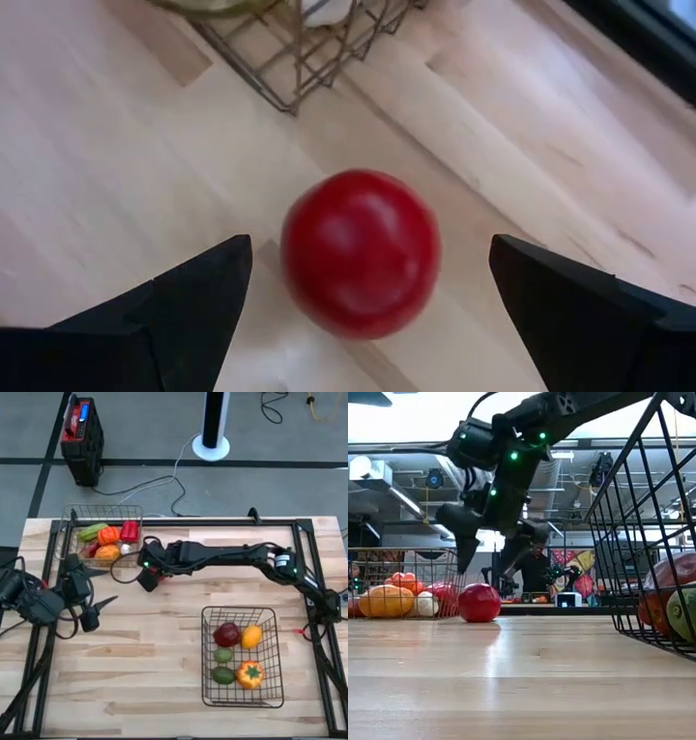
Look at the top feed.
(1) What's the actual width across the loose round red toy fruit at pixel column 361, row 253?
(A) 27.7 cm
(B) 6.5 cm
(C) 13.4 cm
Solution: (B) 6.5 cm
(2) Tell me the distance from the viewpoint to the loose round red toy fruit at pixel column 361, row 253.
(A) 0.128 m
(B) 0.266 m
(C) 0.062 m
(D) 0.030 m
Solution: (A) 0.128 m
